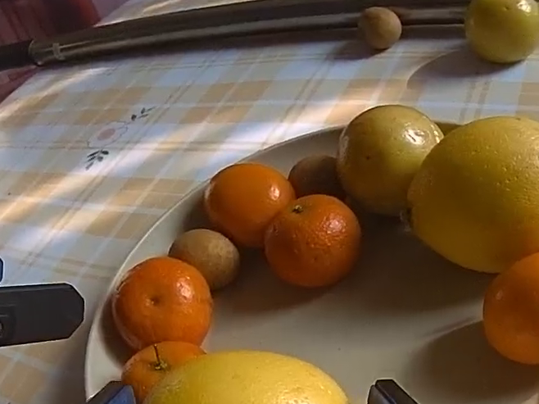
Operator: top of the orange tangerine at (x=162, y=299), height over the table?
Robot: Roughly 3.8 centimeters.
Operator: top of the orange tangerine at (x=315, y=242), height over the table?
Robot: Roughly 3.5 centimeters.
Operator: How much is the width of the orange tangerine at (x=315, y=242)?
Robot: Roughly 3.7 centimeters.
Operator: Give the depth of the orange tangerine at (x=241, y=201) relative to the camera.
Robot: Roughly 25.2 centimeters.
